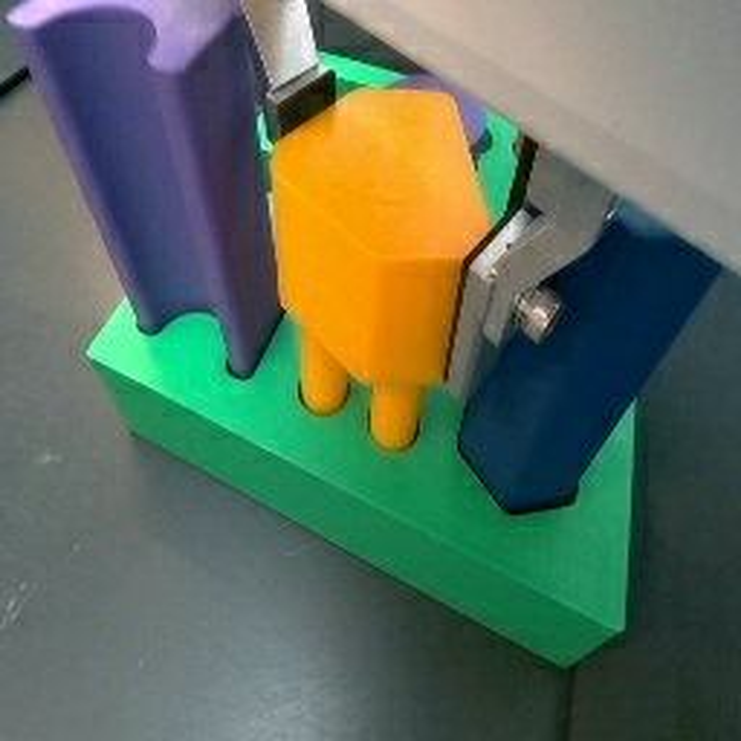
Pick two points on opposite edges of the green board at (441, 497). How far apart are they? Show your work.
Actual span ≈ 22.9 cm
Endpoints: (121, 413), (625, 546)
Span in pixels = √((625 - 121)² + (546 - 413)²) = 521 px
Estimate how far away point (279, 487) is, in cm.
19.9
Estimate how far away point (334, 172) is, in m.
0.130
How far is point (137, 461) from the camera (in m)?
0.232
